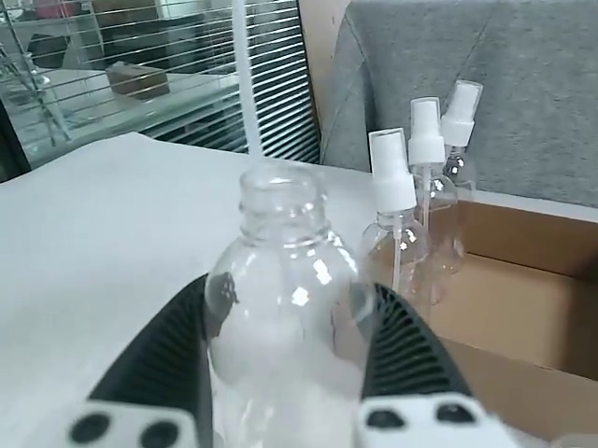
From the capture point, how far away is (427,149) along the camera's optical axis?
0.26m

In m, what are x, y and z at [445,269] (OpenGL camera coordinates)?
(0.112, -0.037, -0.345)

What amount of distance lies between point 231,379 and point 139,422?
3.7 cm

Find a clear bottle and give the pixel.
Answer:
(280, 317)

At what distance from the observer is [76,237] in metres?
0.45

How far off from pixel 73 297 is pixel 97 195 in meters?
0.22

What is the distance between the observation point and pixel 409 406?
7.6cm

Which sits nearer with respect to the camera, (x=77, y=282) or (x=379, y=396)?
(x=379, y=396)

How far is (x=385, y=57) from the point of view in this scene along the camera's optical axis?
1.452 ft

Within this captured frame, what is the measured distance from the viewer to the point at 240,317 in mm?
101

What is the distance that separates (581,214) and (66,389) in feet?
1.48

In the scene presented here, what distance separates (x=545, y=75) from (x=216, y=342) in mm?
378

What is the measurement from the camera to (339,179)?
1.728ft

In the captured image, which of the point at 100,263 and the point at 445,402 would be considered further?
the point at 100,263

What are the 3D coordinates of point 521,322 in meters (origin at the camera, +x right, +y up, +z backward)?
(0.151, -0.069, -0.299)

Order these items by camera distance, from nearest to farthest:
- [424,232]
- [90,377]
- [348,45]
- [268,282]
1. [268,282]
2. [424,232]
3. [90,377]
4. [348,45]

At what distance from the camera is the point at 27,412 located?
26.3 cm

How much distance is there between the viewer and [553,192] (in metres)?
0.41
